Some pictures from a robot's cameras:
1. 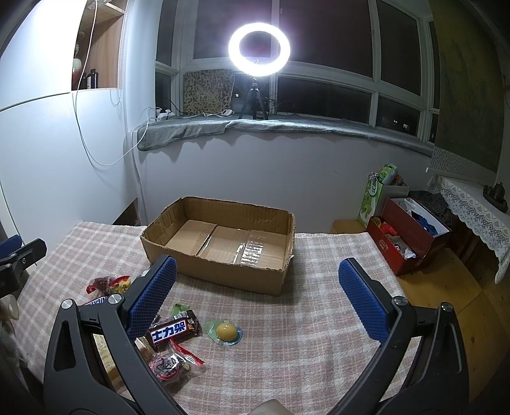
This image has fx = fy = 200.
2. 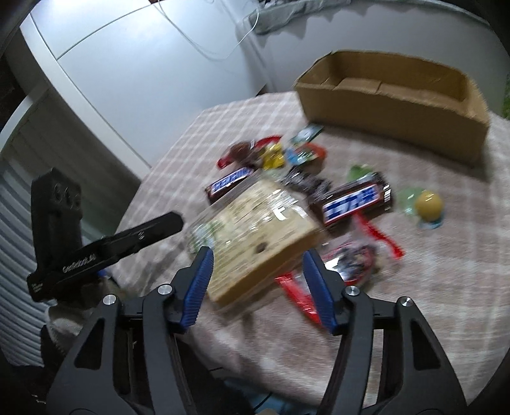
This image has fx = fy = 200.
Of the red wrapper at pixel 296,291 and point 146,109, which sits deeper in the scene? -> point 146,109
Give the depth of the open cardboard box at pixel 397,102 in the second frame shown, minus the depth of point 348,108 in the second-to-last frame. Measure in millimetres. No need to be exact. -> -1218 millimetres
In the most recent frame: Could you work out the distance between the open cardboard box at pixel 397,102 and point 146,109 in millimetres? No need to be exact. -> 490 millimetres
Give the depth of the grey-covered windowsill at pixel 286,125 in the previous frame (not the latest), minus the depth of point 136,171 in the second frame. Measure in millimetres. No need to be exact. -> 323 millimetres
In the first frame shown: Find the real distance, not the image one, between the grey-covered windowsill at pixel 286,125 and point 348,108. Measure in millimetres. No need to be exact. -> 1021 millimetres
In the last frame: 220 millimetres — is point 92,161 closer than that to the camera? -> no
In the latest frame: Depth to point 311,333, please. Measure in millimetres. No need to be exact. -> 121 millimetres
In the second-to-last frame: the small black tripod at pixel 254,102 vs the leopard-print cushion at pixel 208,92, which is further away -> the leopard-print cushion
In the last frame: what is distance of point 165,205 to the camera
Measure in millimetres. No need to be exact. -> 301 millimetres
